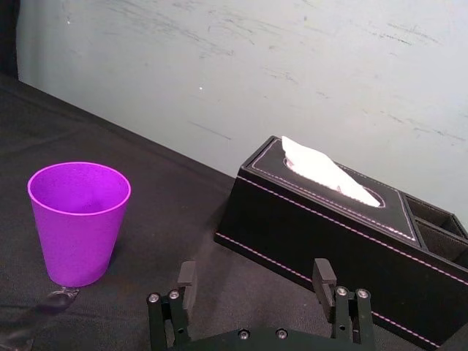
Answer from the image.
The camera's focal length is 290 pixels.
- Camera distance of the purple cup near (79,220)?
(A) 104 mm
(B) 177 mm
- B
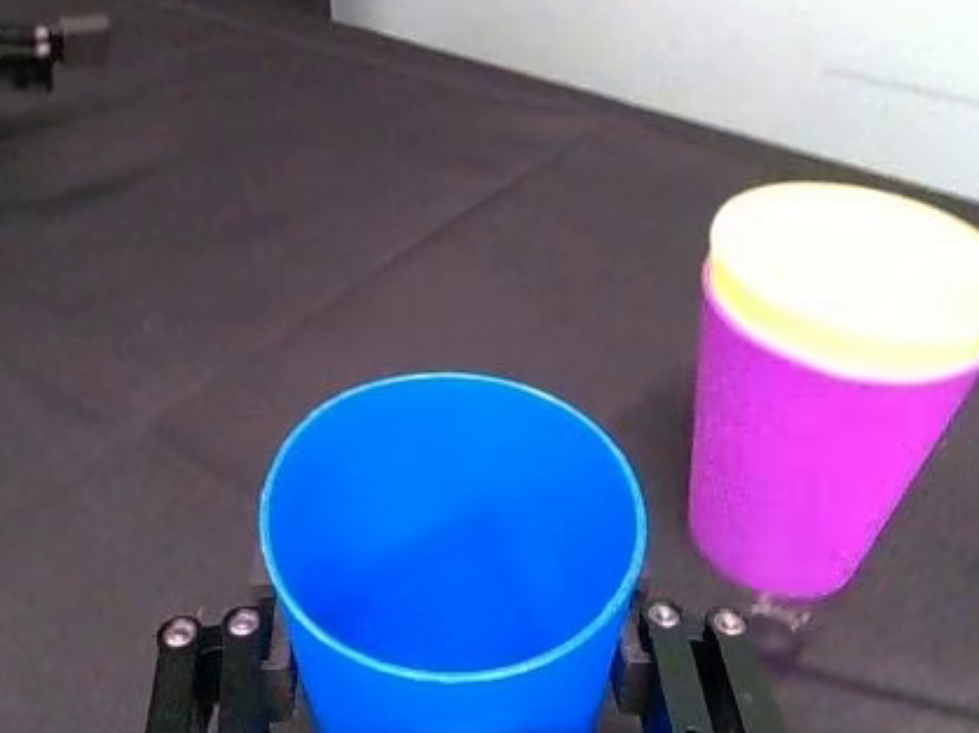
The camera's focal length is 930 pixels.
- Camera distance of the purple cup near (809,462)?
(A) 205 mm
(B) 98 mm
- A
